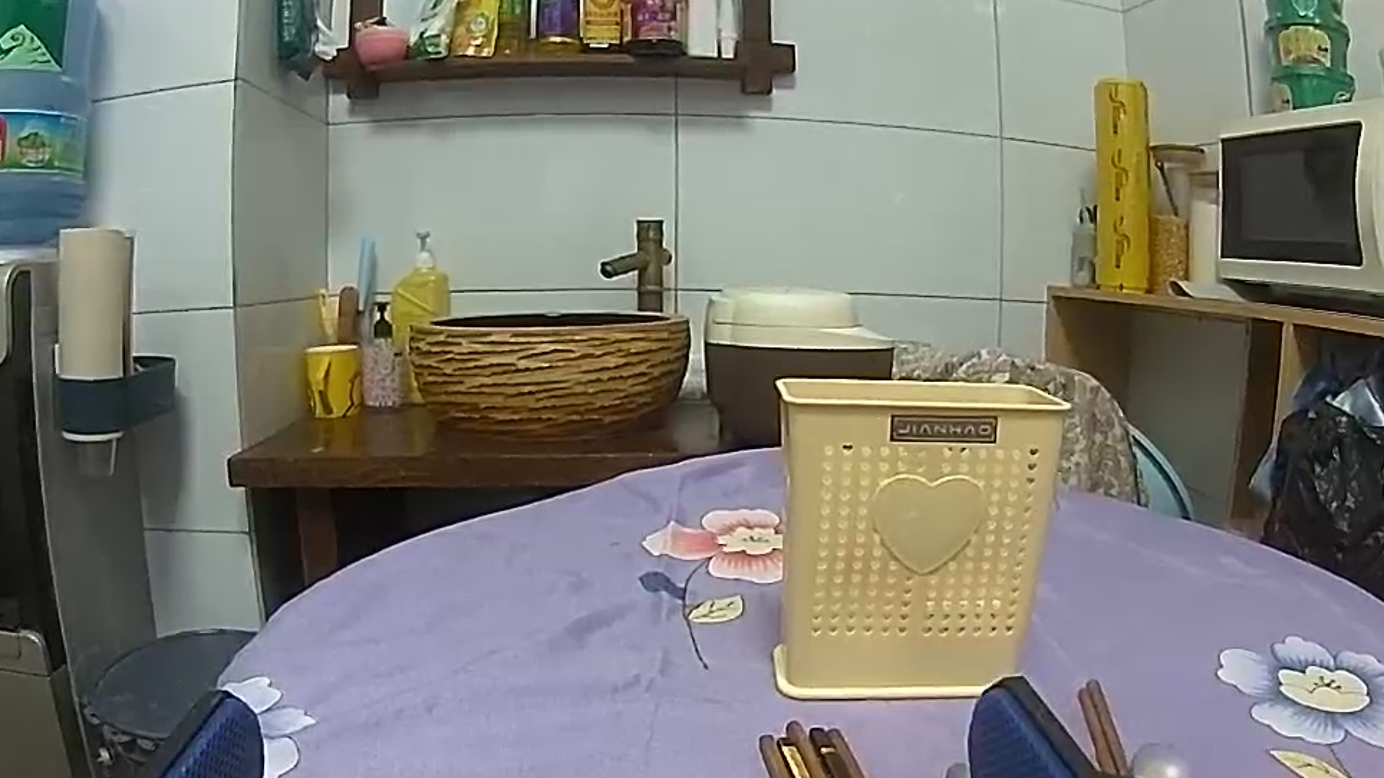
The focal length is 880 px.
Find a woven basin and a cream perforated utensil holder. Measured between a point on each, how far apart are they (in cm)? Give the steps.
Woven basin: at (513, 375), depth: about 105.1 cm
Cream perforated utensil holder: at (919, 491), depth: about 40.0 cm
Difference across the image: about 28.5 cm
Depth difference = 105.1 - 40.0 = 65.1 cm
Total distance = sqrt(difference across the image^2 + depth difference^2) = sqrt(28.5^2 + 65.1^2) = 71.1 cm
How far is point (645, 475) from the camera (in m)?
0.80
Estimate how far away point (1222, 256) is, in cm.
108.1
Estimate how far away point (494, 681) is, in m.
0.45
